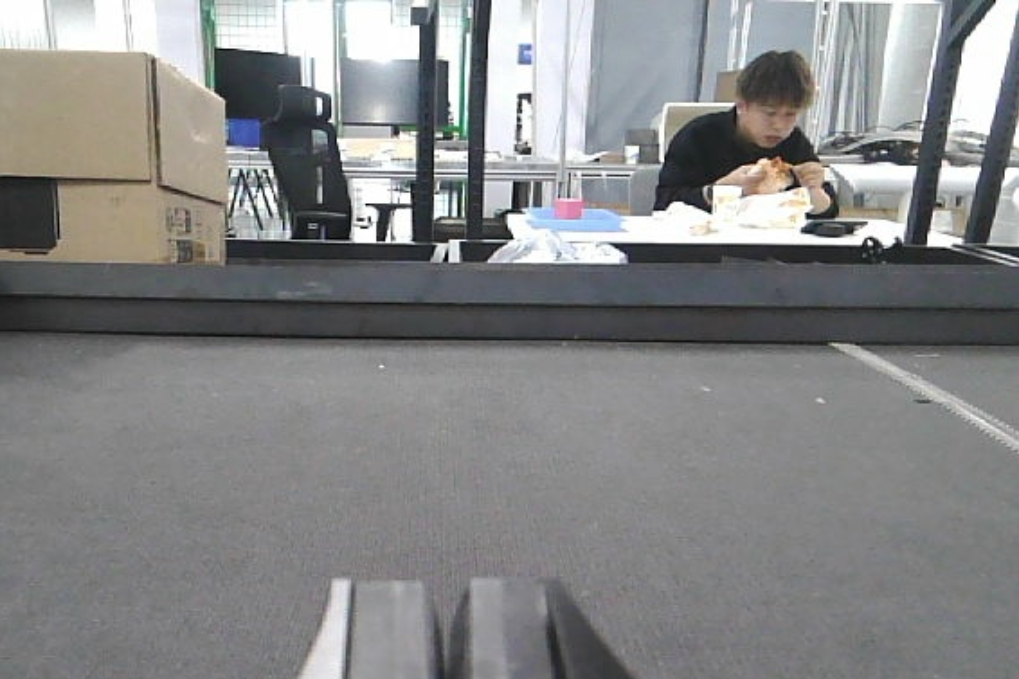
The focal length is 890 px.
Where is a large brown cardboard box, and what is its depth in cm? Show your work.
Location: (107, 143)
Endpoints: (44, 258), (49, 51)
Apparent size = √((49 − 44)² + (258 − 51)²) = 207 px
True size ≈ 20.7 cm
Depth = focal length × true size ÷ apparent size = 890 × 20.7 ÷ 207 = 89.0 cm
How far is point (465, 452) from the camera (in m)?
0.640
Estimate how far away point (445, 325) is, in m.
0.939
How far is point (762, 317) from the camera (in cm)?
93.1
